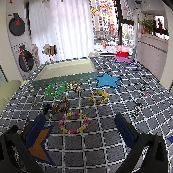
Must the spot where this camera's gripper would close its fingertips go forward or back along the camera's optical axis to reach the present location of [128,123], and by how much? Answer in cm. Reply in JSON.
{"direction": "back", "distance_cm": 5.1}

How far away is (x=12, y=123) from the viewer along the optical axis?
16.6 centimetres

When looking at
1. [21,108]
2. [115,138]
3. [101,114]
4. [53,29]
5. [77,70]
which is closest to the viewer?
[115,138]

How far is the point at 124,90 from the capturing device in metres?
0.267

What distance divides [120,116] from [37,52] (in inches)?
83.73

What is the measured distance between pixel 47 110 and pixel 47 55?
2082 millimetres

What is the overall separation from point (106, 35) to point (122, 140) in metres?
2.222

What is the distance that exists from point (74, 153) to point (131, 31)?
256.2cm

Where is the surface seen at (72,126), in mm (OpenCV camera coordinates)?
(-33, 95, 178)

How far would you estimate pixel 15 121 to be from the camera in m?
0.176

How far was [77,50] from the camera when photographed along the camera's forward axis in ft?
6.051

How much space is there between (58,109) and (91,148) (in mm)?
137

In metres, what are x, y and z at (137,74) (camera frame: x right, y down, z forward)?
(0.261, -0.065, 0.356)

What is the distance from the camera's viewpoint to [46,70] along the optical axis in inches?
18.13

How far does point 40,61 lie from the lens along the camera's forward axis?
192.5 centimetres

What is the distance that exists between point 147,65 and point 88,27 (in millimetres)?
1593

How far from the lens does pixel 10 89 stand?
0.474 meters

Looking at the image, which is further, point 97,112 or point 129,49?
point 129,49

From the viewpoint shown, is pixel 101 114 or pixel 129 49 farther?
pixel 129 49

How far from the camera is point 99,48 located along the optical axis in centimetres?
197.7

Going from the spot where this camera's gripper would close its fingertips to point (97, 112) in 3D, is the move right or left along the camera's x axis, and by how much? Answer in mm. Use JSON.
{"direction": "right", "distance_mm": 39}

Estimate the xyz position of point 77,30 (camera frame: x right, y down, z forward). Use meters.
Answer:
(-0.180, -1.282, 1.544)

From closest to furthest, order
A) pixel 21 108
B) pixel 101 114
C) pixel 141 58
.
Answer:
pixel 101 114 → pixel 21 108 → pixel 141 58

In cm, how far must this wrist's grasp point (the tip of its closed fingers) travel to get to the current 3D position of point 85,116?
7.5

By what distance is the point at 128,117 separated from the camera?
183mm

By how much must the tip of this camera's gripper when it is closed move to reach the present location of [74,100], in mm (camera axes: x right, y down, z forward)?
(-28, 0, 122)

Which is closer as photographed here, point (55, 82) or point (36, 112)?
point (36, 112)
